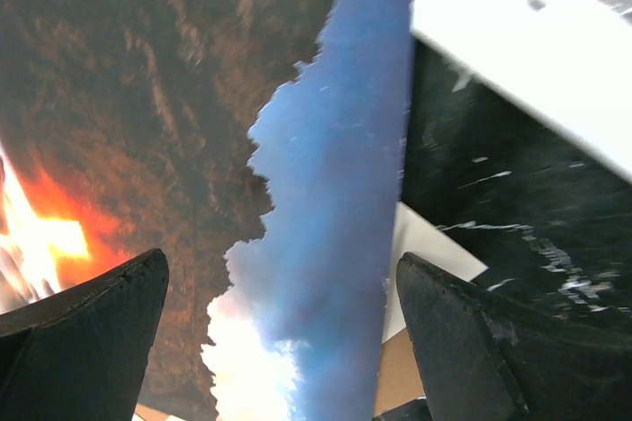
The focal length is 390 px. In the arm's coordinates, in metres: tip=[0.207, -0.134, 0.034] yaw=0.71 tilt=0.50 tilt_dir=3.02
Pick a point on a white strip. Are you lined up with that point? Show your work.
White strip: pixel (570, 61)
Going straight down, the gripper lands at: (294, 236)
Offset right in the picture ≈ 0.072 m
Offset up in the picture ≈ 0.076 m
Picture right, in the arm's axes = (cos(yaw), sin(yaw)) = (cos(0.71), sin(0.71)) = (0.758, 0.652)
Picture up, in the arm's axes = (-sin(yaw), cos(yaw)) = (-0.652, 0.758)
Move = offset right × picture right + offset up × picture up = 0.072 × (0.758, 0.652) + 0.076 × (-0.652, 0.758) = (0.005, 0.105) m
Goal = tip + move = (0.207, -0.134) + (0.005, 0.105) = (0.212, -0.029) m
Distance to move = √(0.005² + 0.105²) = 0.105 m
Lined up (within 0.02 m)? 0.105 ≥ 0.02, so no
